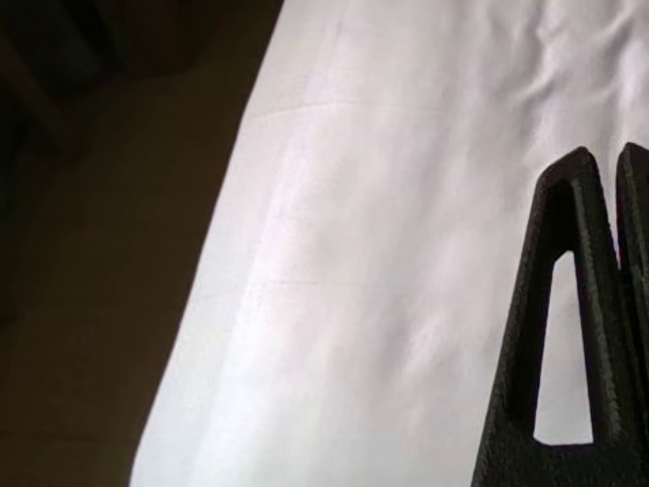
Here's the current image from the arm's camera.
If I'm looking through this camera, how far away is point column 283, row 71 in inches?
28.6 inches
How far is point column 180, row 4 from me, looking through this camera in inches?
63.3 inches
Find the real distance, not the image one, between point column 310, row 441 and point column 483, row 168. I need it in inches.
9.1 inches
